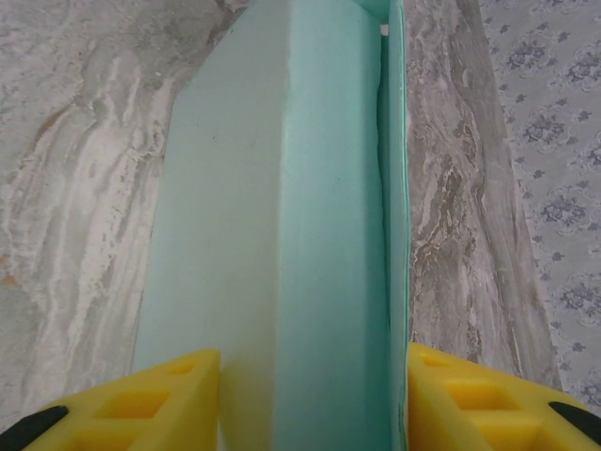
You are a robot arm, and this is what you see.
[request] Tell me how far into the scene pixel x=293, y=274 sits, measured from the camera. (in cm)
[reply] 8.6 centimetres
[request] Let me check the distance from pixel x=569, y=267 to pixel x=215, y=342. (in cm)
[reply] 52.9 centimetres
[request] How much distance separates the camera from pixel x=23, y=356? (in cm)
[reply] 12.9 centimetres
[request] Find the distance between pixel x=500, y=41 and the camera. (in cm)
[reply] 55.5 centimetres
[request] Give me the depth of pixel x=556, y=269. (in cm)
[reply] 48.5 centimetres
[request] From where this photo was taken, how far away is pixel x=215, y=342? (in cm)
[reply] 10.1 centimetres
